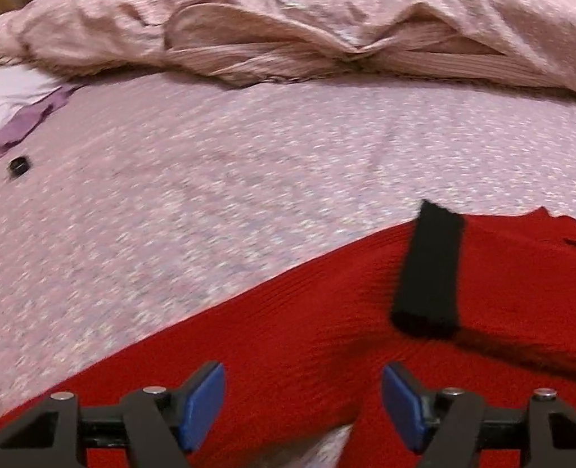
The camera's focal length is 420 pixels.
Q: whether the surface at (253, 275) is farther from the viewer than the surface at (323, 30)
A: no
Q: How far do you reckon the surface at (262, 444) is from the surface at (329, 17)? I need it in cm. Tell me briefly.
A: Just about 57.6 cm.
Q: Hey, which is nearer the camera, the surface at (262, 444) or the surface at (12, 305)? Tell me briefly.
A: Closer: the surface at (262, 444)
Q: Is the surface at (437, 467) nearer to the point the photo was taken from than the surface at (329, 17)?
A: yes
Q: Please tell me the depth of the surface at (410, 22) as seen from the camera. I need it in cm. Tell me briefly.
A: 51.8 cm, roughly.
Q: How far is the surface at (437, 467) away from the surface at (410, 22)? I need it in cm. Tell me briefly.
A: Around 58.6 cm.
